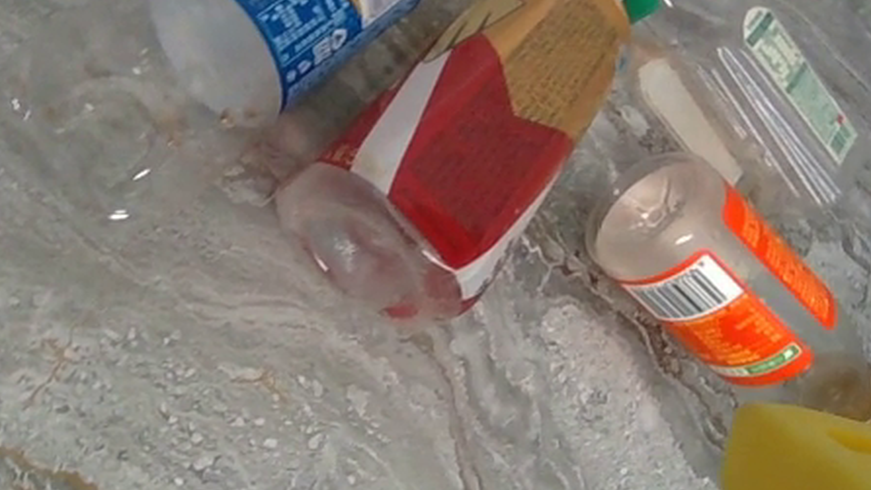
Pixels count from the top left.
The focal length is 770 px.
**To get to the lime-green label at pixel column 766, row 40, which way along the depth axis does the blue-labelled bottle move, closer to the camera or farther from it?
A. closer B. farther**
B.

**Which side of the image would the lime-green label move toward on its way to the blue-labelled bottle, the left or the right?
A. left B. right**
A.

